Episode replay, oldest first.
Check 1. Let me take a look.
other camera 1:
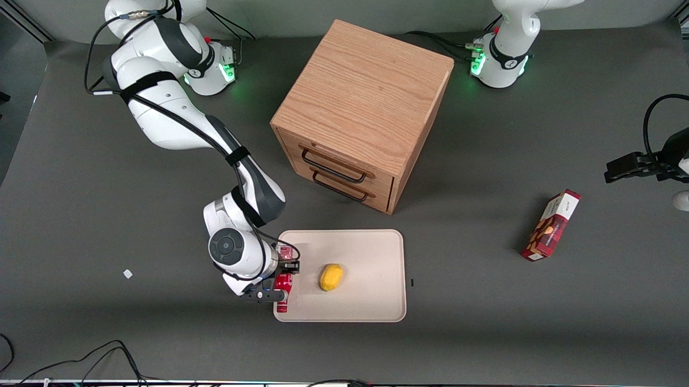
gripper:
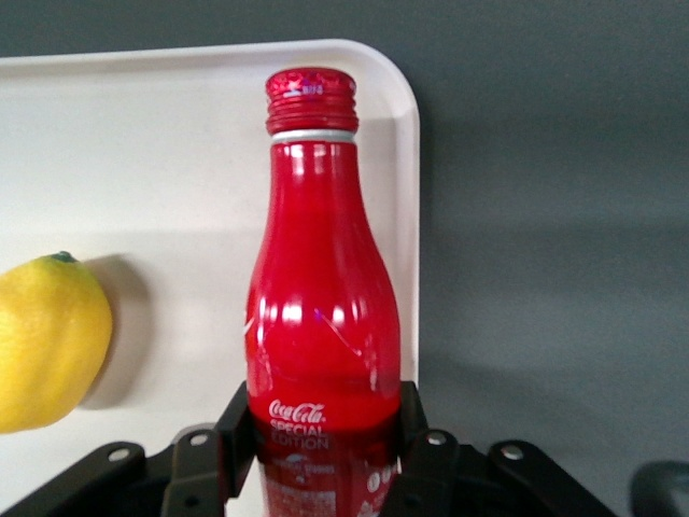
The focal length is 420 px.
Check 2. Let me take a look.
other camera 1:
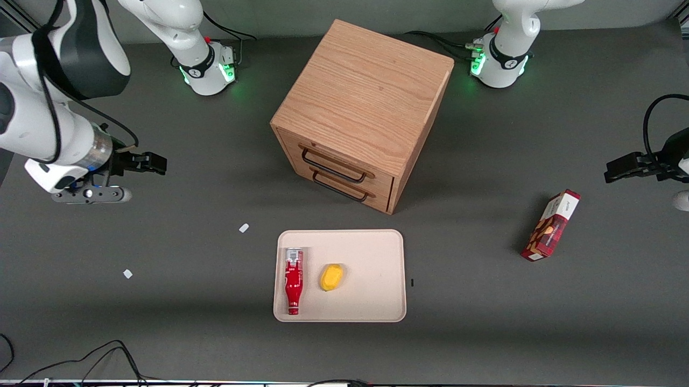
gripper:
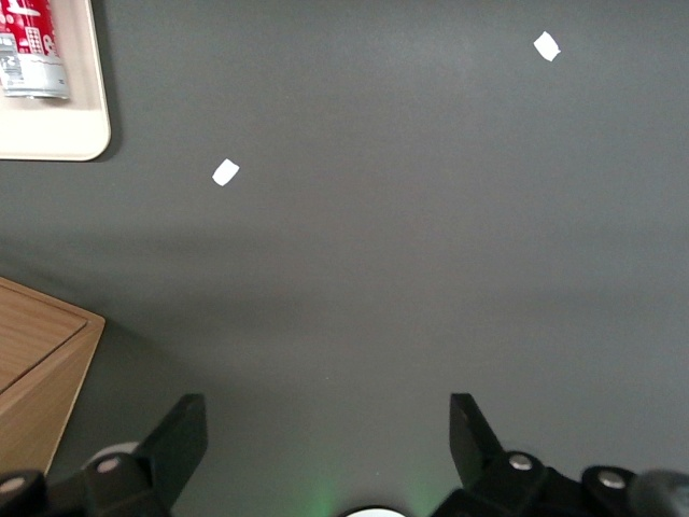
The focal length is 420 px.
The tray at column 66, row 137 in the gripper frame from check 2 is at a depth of 44.0 centimetres.
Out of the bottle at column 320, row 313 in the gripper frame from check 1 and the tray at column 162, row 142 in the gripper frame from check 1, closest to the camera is the bottle.
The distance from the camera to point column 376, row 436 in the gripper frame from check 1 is 12.4 centimetres.
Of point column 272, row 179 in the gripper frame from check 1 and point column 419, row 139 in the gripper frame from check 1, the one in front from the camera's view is point column 272, row 179 in the gripper frame from check 1.
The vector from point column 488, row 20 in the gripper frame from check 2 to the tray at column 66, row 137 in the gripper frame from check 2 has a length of 46.8 centimetres.
